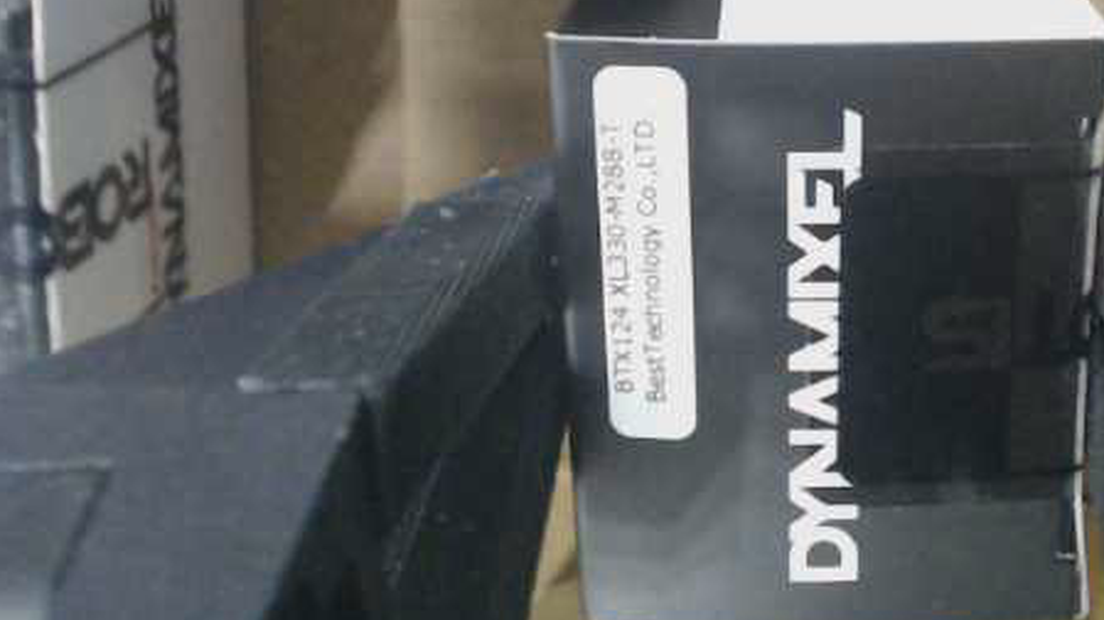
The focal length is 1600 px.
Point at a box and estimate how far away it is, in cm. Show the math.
Location: (832, 126)
Edges: (566, 275), (1090, 275)
Apparent size = 1090 - 566 = 524 px
True size ≈ 4.5 cm
Depth = focal length · true size / apparent size = 1600 · 4.5 / 524 = 13.7 cm
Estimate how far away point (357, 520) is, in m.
0.094
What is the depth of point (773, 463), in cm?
14.6
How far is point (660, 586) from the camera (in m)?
0.151
